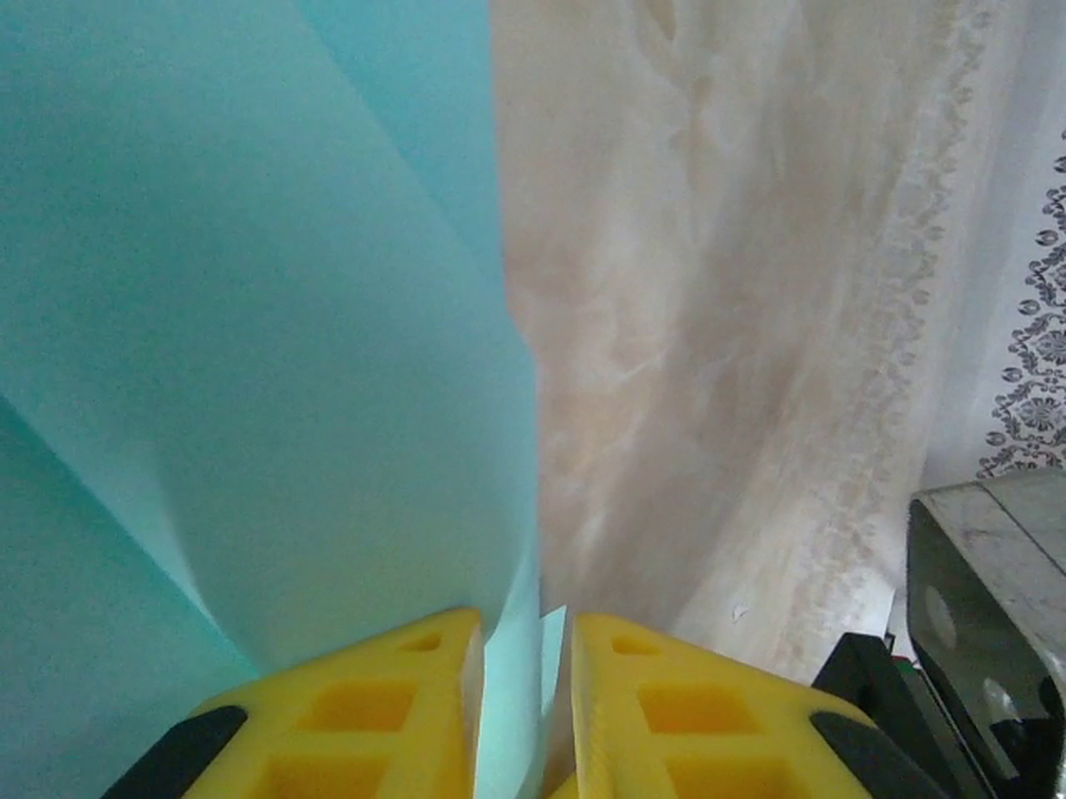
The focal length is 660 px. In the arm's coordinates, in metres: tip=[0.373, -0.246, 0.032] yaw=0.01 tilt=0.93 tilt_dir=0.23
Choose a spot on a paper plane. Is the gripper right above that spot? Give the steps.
Paper plane: pixel (249, 333)
Spot straight below the gripper: (462, 612)
Gap right in the picture ≈ -0.032 m
Gap up in the picture ≈ 0.047 m
Picture right, in the arm's axes = (cos(yaw), sin(yaw)) = (cos(0.01), sin(0.01)) = (1.000, 0.010)
Picture up, in the arm's axes = (-sin(yaw), cos(yaw)) = (-0.010, 1.000)
Move = gap right × picture right + gap up × picture up = -0.032 × (1.000, 0.010) + 0.047 × (-0.010, 1.000) = (-0.032, 0.047) m
Goal = tip + move = (0.373, -0.246) + (-0.032, 0.047) = (0.341, -0.199) m
Distance to move = √((-0.032)² + 0.047²) = 0.057 m
Lined up (within 0.02 m)? 0.057 ≥ 0.02, so no
